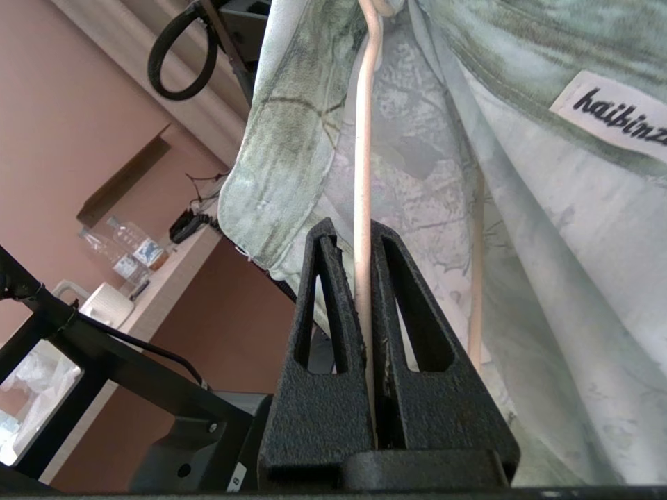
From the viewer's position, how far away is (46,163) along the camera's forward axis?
124.8cm

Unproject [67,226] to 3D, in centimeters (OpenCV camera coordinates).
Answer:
(-75.9, -6.8, 123.2)

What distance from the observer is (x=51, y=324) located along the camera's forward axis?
0.25 meters

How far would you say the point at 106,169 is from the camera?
53.07 inches

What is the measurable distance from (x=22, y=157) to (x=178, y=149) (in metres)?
0.46

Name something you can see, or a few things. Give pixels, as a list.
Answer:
- hanger (363, 138)
- shirt (568, 278)

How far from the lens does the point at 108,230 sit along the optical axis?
4.198 ft

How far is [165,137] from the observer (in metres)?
1.49

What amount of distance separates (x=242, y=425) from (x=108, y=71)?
5.026 ft

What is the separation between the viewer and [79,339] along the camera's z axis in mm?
257

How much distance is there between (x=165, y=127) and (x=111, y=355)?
1.41m

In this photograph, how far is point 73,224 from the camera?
124.3 centimetres

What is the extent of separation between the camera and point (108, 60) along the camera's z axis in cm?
145.2

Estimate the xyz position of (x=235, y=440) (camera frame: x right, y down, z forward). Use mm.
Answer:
(-59, 114, 263)

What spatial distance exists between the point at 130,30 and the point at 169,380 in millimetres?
1489
